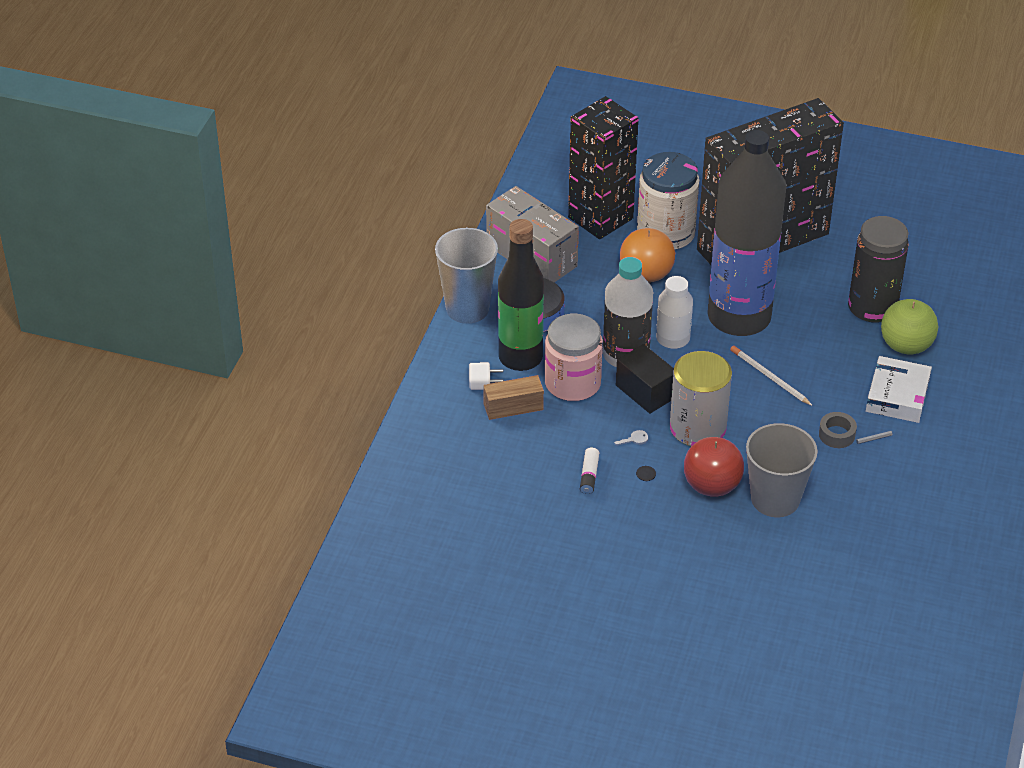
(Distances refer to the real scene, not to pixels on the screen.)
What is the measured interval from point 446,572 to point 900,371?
0.678 metres

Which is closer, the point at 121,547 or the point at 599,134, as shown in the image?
the point at 599,134

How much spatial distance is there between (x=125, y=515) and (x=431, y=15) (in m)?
1.580

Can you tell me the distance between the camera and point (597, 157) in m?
3.094

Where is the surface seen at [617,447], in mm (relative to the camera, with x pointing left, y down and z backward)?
(-137, 82, -2909)

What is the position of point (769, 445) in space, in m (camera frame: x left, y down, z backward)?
(-0.325, 0.078, -2.826)

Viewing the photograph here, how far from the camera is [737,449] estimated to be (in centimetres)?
282.7

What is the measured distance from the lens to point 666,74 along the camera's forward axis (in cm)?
489.5

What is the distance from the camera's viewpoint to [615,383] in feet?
9.812

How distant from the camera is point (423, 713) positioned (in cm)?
261.1

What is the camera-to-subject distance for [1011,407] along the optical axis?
2.960 m

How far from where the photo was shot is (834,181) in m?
3.129

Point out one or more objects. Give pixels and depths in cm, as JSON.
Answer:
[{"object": "box", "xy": [898, 389], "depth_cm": 294.5}, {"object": "jar", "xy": [669, 196], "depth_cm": 310.1}]

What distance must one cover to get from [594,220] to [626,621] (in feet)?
2.298

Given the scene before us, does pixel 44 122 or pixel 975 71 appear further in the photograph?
pixel 975 71

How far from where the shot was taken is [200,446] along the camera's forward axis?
4113 mm

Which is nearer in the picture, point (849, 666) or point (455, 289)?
point (849, 666)

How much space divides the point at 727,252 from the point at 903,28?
2225mm
